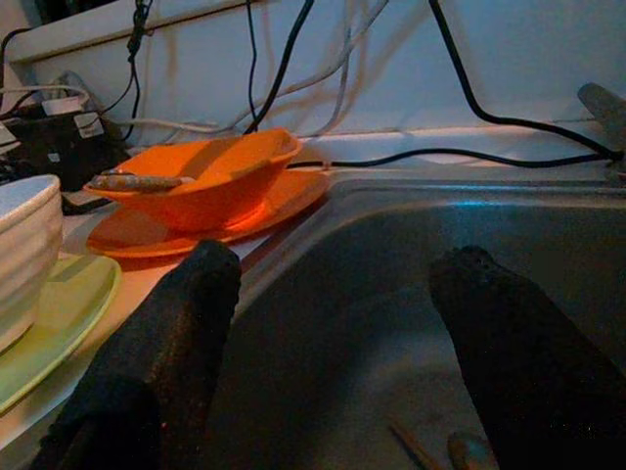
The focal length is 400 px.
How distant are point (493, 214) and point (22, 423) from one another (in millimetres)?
335

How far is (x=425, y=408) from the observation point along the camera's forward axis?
0.343 m

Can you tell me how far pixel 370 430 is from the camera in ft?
1.087

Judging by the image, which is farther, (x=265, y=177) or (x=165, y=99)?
(x=165, y=99)

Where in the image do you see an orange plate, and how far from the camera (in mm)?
(196, 220), 322 mm

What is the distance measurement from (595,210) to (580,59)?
0.139 metres

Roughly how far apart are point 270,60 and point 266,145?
0.122m

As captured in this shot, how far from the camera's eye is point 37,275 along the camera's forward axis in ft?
0.672

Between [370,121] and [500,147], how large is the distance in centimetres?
14.2

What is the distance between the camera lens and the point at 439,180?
371 mm

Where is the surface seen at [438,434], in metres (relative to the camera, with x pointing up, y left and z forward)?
(-0.177, -0.110, 0.324)

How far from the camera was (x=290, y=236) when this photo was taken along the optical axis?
1.029ft

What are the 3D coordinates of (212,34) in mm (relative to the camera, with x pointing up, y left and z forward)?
(237, 121, 486)

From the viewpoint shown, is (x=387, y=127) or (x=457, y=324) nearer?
(x=457, y=324)

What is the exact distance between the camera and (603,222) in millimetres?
290

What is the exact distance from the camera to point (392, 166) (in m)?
0.428

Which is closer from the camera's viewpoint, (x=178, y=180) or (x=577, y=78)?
(x=178, y=180)

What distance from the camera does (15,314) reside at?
0.207 meters
